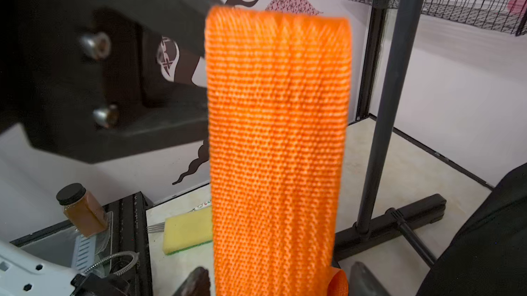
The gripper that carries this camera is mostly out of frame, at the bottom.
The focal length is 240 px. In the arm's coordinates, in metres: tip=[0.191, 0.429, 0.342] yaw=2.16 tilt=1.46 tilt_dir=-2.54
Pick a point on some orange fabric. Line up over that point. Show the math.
Orange fabric: pixel (277, 57)
Where the gripper would land: (280, 278)
Error right in the image: about 0.003 m
Error up in the image: about 0.009 m
Image right, in the arm's axes = (cos(yaw), sin(yaw)) = (cos(2.16), sin(2.16)) = (-0.556, 0.831)
Image up, in the arm's axes = (-sin(yaw), cos(yaw)) = (-0.831, -0.556)
Move = error right * image right + error up * image up = 0.003 * (-0.556, 0.831) + 0.009 * (-0.831, -0.556) = (-0.009, -0.003) m
Target = tip + move = (0.191, 0.429) + (-0.009, -0.003) = (0.182, 0.426) m
Length of the move = sqrt((-0.009)^2 + (-0.003)^2) = 0.009 m
Lined up already (within 0.02 m)? 0.009 < 0.02, so yes
